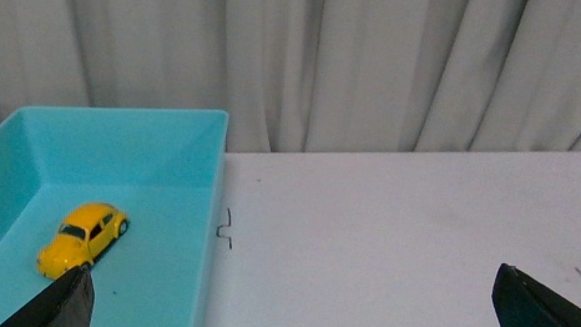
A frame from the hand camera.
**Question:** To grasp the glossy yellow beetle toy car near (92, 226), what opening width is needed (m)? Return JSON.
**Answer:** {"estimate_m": 0.046}

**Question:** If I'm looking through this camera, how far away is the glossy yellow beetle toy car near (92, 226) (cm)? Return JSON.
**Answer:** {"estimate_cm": 45.7}

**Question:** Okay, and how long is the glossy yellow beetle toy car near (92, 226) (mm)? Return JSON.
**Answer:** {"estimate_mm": 87}

